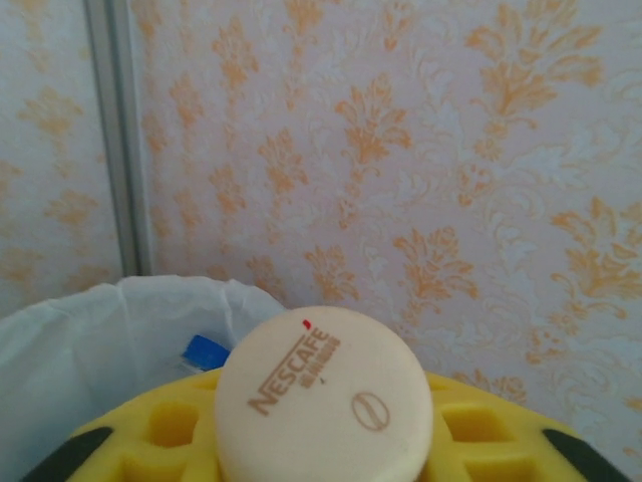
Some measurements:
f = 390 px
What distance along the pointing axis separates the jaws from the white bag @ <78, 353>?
12.2 cm
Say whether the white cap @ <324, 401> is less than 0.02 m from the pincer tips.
nope
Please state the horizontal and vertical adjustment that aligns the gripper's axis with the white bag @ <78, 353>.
left 15.8 cm, then down 10.3 cm
